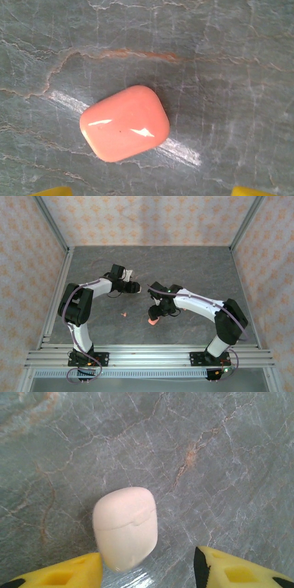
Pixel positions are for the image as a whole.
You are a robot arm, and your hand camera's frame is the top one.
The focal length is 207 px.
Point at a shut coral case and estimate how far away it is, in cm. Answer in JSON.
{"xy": [124, 123], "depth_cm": 13.7}
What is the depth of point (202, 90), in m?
0.14
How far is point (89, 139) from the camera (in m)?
0.14
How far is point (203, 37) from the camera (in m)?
0.13
